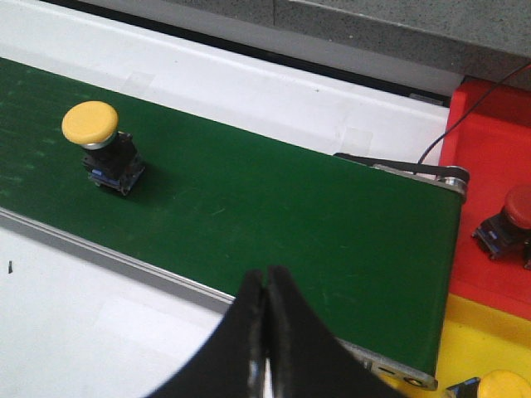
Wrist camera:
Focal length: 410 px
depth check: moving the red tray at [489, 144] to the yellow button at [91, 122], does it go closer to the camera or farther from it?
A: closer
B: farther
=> A: closer
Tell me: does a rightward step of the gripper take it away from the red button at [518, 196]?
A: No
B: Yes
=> A: No
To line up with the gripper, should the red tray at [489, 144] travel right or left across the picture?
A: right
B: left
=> B: left
